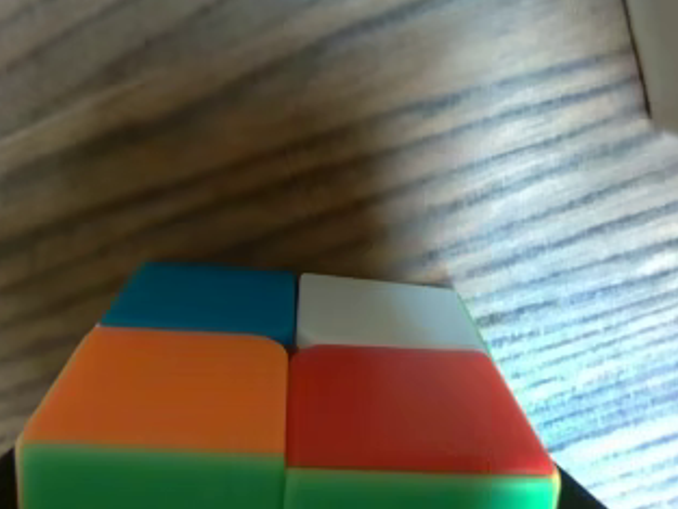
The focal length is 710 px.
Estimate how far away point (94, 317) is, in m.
0.114
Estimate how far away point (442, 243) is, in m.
0.108
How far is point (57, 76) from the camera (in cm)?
10.4
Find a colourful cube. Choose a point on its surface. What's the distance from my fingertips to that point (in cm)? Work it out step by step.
Where the fingertips would meet: at (279, 448), depth: about 9.5 cm
Colourful cube: at (237, 466), depth: about 6.3 cm
Forward = object depth - fingertip depth = 6.3 - 9.5 = -3.2 cm
Right of the fingertips: about -0.3 cm
Down from the fingertips: about -1.0 cm
Distance = sqrt(forward^2 + right^2 + down^2) = sqrt((-3.2)^2 + (-0.3)^2 + (-1.0)^2) = 3.4 cm
